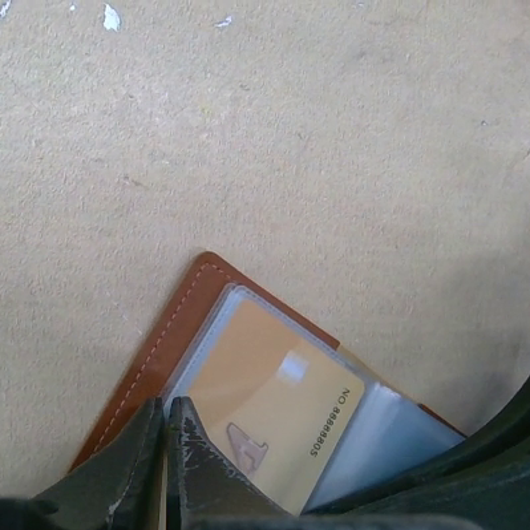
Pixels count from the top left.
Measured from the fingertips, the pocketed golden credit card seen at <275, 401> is 4 centimeters away.
